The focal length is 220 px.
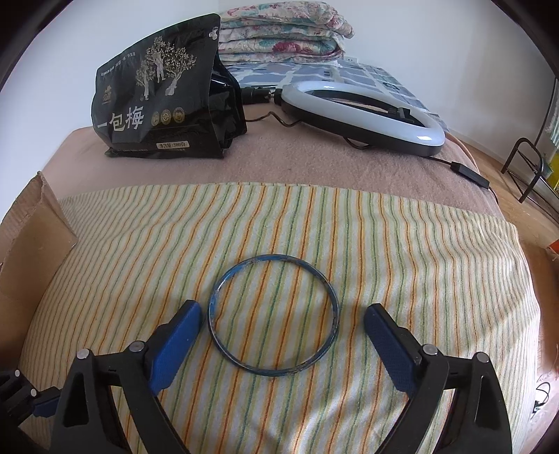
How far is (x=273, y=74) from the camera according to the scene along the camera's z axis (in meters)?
0.512

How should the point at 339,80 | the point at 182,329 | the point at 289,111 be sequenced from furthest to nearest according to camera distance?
the point at 339,80, the point at 289,111, the point at 182,329

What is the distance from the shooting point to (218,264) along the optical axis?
127 mm

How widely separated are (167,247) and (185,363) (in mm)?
78

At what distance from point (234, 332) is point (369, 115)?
227mm

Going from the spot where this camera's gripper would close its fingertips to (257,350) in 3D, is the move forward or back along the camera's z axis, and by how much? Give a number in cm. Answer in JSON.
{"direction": "back", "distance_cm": 3.1}

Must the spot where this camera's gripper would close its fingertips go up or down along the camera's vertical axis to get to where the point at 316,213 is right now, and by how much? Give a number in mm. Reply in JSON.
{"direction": "up", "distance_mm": 57}

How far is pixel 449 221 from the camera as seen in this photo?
14.4 cm

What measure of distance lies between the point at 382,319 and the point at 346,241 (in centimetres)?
5.9

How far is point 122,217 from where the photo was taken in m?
0.153

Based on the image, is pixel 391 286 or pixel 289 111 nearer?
pixel 391 286

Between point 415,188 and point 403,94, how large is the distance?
0.583 meters

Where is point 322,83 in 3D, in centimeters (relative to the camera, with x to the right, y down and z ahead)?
(7.7, -29.2, 31.0)

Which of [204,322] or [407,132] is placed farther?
[407,132]

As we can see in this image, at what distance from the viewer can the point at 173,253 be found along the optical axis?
0.432 feet

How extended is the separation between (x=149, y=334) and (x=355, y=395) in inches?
4.64

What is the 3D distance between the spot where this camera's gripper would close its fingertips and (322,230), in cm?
5.3

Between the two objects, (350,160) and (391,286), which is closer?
(391,286)

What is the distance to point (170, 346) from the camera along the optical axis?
7.2 centimetres

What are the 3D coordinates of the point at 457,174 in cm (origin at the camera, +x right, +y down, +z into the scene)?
(22.6, -8.8, 19.7)

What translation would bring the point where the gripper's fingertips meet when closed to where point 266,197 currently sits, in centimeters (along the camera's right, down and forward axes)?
(-1.2, -7.0, 2.9)

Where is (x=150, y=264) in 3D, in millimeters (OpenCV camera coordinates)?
(-89, 15, 126)

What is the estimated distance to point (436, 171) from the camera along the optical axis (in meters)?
0.193

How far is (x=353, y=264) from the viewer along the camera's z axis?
125mm

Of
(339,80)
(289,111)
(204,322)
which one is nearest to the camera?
(204,322)

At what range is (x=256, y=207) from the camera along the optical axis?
15.3cm

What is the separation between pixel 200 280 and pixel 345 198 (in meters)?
0.117
